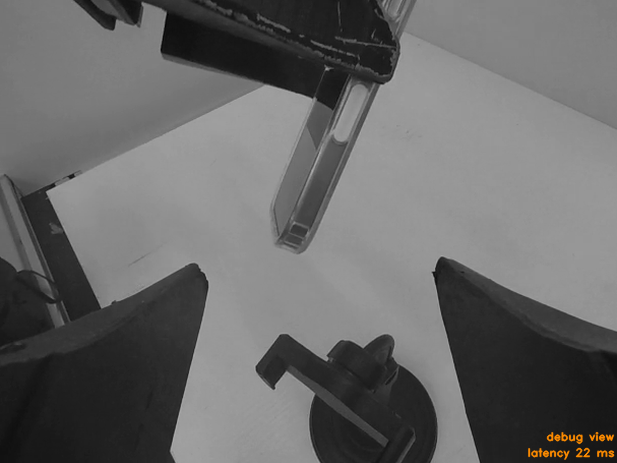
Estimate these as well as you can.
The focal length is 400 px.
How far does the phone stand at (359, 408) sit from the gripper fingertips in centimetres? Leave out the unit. 6.9
